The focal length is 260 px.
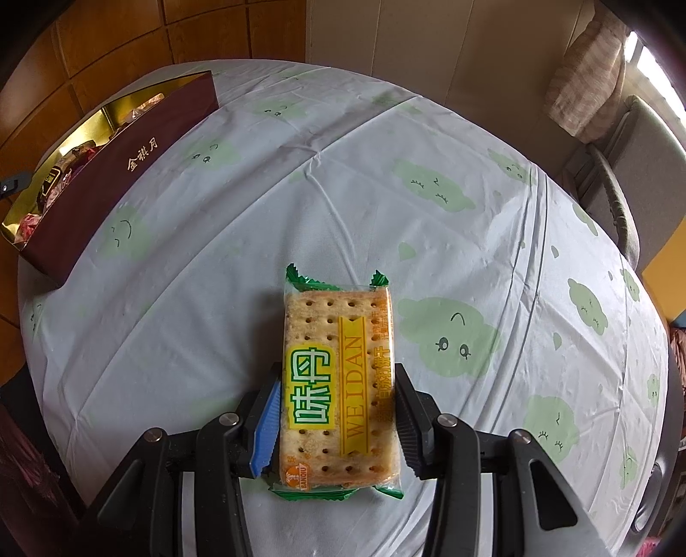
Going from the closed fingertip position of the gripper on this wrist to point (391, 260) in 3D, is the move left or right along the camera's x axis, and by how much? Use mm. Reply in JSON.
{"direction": "right", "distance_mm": 30}

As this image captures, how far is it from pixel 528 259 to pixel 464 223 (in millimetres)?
61

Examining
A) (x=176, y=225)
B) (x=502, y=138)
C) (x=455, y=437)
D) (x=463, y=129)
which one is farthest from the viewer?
(x=502, y=138)

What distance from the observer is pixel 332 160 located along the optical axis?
183mm

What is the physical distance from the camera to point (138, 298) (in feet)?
0.412

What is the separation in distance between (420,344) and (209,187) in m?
0.177

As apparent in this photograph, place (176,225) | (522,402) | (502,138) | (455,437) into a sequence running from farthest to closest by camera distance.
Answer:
(502,138)
(176,225)
(522,402)
(455,437)

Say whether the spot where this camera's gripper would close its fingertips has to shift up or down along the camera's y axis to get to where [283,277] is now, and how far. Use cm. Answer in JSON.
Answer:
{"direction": "up", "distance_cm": 4.8}

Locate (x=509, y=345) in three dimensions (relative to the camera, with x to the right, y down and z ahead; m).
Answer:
(0.105, 0.028, 0.134)

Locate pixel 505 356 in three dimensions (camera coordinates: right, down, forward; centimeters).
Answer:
(10.0, 3.4, 13.1)

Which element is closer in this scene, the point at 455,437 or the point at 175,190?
the point at 455,437

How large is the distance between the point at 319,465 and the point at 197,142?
0.268 meters

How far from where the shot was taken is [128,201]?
0.521ft

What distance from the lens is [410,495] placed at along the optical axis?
0.319 feet

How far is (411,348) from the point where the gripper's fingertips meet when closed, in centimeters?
3.9

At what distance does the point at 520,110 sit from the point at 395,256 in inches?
44.72

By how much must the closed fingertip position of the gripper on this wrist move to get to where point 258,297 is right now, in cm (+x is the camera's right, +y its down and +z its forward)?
(-4.2, -3.7, 0.3)

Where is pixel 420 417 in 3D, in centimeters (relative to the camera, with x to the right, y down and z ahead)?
(2.7, 3.9, 7.6)

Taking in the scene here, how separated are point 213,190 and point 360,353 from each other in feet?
0.508

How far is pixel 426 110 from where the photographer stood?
24.4cm

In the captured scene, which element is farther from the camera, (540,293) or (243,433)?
(540,293)

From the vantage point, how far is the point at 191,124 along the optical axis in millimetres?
203

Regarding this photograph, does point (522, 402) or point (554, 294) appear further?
point (554, 294)

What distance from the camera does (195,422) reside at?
0.103m

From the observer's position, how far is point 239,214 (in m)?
0.155

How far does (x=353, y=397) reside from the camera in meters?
0.097
